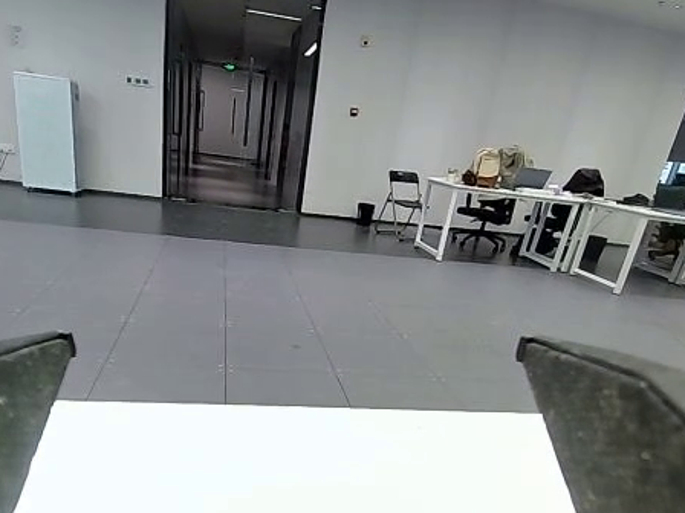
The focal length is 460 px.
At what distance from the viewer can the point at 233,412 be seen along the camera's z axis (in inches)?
15.46

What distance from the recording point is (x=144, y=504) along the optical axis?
0.908ft

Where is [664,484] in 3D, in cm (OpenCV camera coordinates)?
(4.2, 3.0, 6.2)

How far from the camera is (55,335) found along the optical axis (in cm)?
8.4

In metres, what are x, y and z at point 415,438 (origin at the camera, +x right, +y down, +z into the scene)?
(0.065, 0.164, 0.405)

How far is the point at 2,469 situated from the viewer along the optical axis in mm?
67

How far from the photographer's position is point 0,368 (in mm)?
67

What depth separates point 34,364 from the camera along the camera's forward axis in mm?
76

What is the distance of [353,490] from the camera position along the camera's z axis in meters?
0.325

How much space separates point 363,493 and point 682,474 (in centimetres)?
30.5

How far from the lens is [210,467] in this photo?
1.051 feet

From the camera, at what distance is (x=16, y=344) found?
0.241 feet

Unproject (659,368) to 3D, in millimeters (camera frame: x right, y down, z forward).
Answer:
(46, 17, 70)
